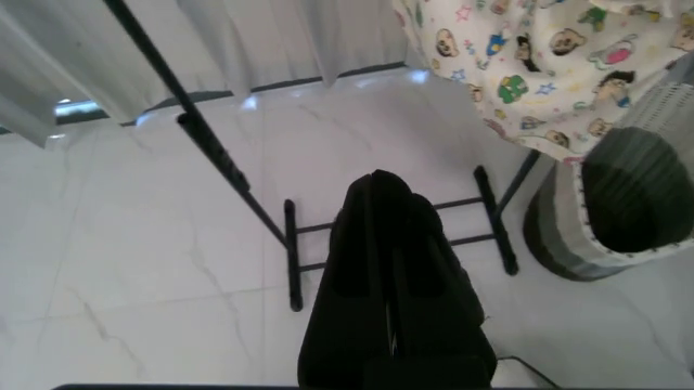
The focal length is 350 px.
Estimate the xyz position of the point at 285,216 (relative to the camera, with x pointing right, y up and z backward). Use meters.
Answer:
(-0.215, -0.070, -1.271)

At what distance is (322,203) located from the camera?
1.310 m

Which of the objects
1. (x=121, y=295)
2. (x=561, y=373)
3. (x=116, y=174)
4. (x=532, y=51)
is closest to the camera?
(x=532, y=51)

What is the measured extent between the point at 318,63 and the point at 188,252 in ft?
2.965

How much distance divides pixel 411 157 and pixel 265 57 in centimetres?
75.2

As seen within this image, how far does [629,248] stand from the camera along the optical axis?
3.399ft

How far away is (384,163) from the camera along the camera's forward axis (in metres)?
1.352

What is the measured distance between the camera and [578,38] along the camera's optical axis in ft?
1.457

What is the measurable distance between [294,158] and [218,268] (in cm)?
50.5

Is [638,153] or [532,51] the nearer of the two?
[532,51]

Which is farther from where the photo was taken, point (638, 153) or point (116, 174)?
point (116, 174)

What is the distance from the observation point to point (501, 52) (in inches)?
21.94

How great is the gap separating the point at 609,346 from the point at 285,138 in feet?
4.272

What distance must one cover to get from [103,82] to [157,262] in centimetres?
78.3

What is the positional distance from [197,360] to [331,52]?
124.7 cm

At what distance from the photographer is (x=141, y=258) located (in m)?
1.285

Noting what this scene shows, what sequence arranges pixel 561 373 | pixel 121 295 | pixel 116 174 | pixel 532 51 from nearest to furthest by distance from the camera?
pixel 532 51 < pixel 561 373 < pixel 121 295 < pixel 116 174

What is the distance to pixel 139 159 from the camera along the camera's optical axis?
1491mm

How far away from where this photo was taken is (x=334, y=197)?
1.316m

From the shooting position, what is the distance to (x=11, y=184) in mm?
1494

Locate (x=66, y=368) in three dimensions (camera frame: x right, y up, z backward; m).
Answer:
(-0.909, -0.562, -1.131)

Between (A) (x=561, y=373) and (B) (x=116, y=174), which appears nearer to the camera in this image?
(A) (x=561, y=373)

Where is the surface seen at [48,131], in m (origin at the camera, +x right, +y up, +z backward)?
(-1.345, 0.296, -1.568)
